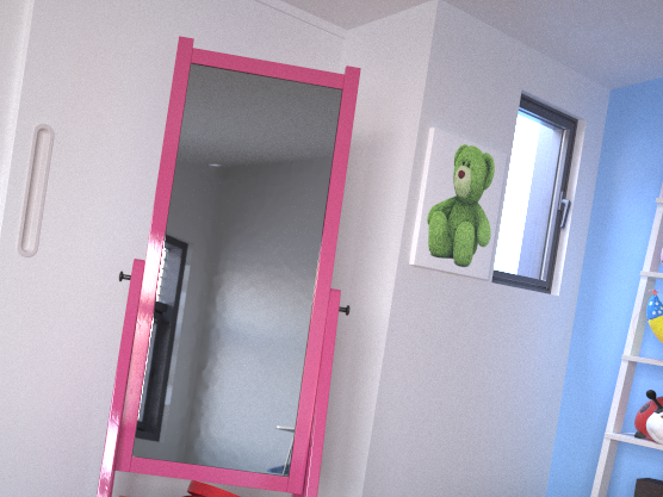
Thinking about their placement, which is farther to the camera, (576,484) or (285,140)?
(576,484)

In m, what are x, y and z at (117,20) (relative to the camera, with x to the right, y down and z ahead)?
(-0.58, -0.62, 2.90)

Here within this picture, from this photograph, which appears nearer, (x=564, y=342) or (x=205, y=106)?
(x=205, y=106)

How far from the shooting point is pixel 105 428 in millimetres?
2981

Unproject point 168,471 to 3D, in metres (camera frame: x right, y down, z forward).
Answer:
(-0.42, 0.57, 2.66)

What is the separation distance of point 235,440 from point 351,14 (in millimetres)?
1507

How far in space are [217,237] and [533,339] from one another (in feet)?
5.58

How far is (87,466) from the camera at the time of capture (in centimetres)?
294

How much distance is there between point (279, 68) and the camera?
9.28 ft

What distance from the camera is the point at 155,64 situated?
302 centimetres

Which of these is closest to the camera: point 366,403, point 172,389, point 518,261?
point 172,389

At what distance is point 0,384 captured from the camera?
8.89 feet

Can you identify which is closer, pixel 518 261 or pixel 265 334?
pixel 265 334

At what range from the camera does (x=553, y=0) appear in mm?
3431

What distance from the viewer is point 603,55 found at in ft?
12.9

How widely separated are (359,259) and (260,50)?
2.40ft

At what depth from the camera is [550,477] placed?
4.23 meters

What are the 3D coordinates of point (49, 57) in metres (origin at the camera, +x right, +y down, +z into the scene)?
(-0.73, -0.49, 2.75)

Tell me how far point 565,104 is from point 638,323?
0.86m

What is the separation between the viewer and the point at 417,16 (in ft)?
11.2

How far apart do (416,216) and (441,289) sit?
0.29 m

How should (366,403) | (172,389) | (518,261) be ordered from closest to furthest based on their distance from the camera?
(172,389) → (366,403) → (518,261)

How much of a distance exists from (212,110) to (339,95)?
13.4 inches
